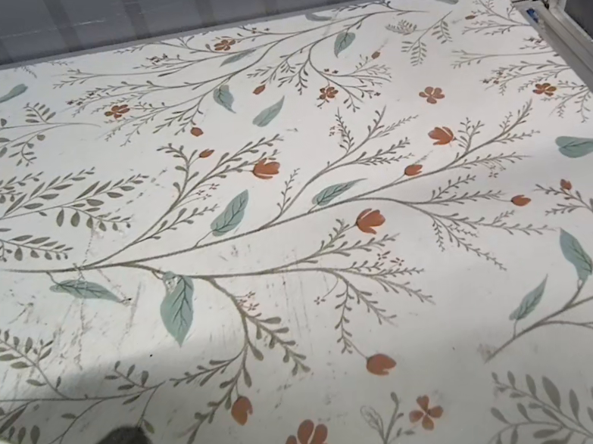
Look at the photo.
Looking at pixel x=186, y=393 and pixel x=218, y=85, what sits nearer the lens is pixel x=186, y=393.
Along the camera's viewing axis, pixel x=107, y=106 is 0.38 metres out.
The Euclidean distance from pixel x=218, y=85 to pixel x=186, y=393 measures 0.21 metres.
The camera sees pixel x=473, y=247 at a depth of 0.24 metres.
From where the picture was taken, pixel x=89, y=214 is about 0.31 metres away.
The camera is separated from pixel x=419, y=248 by 0.25 metres.
